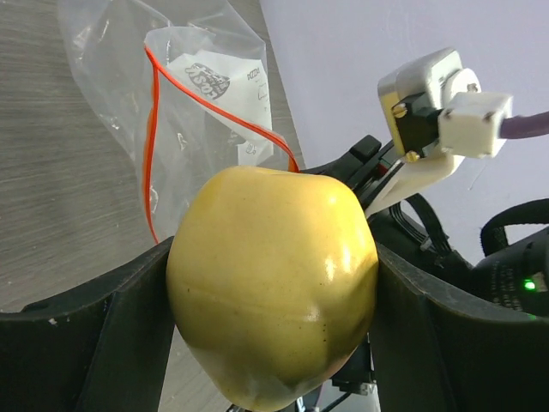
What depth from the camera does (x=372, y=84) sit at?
704mm

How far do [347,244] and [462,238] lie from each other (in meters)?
0.698

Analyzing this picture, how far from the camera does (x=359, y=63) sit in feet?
2.322

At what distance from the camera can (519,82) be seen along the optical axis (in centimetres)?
58.6

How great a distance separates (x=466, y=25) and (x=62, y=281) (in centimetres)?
73.7

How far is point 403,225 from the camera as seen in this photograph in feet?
0.640

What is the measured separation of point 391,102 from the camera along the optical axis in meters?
0.143

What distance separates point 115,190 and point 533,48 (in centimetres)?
69.5

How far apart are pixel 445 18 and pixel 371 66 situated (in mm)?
153

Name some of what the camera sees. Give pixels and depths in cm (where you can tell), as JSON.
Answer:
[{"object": "yellow fruit", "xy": [273, 274], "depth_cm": 9.3}, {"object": "zip-top bag", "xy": [206, 112]}]

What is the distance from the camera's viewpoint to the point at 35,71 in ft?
1.028

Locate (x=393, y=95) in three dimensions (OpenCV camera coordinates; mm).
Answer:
(50, -47, 141)

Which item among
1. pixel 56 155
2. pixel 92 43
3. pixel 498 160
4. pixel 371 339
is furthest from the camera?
pixel 498 160

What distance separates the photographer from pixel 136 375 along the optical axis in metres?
0.095

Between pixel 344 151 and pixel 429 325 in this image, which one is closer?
pixel 429 325

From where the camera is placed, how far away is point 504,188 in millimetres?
635

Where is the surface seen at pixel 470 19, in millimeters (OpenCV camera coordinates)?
(353, -340, 600)
